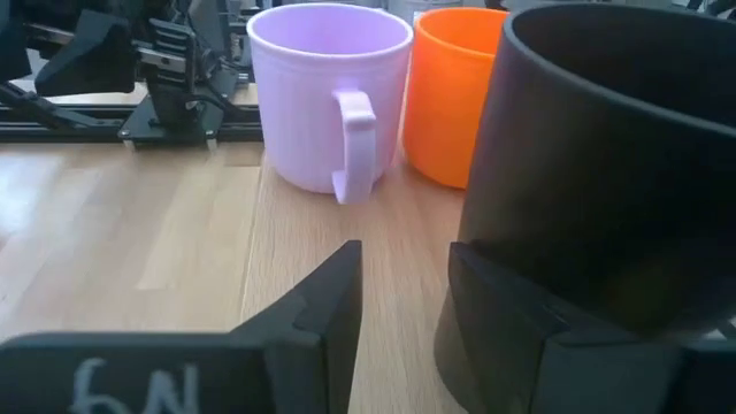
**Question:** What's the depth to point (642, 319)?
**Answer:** Roughly 77 millimetres.

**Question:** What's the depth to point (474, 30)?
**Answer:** Roughly 233 millimetres.

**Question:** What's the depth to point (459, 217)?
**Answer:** Roughly 216 millimetres.

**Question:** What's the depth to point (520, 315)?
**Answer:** Roughly 67 millimetres.

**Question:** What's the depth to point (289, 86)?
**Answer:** Roughly 175 millimetres.

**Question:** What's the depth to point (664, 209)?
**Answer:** Roughly 62 millimetres.

